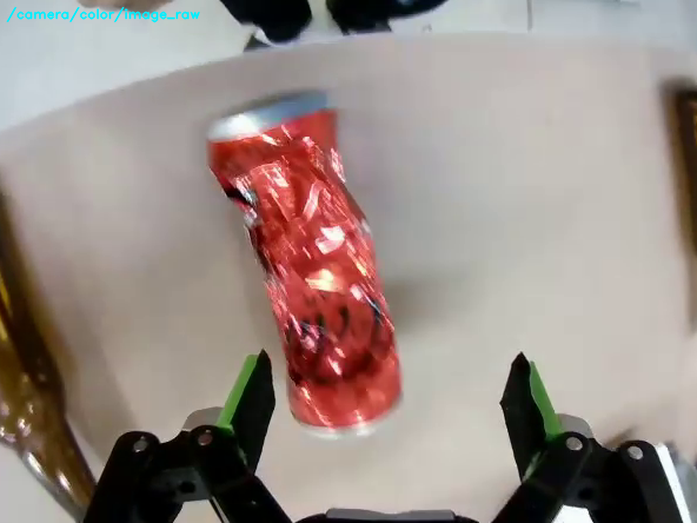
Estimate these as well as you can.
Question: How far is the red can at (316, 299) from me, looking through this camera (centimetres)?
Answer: 15.5 centimetres

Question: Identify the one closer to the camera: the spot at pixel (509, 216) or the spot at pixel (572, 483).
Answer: the spot at pixel (572, 483)

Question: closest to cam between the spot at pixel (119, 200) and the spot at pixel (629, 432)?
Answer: the spot at pixel (119, 200)

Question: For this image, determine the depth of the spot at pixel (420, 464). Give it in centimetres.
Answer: 23.8 centimetres

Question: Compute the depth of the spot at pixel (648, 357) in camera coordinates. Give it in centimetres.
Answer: 25.2 centimetres

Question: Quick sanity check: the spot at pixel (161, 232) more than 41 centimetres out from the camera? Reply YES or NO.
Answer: NO

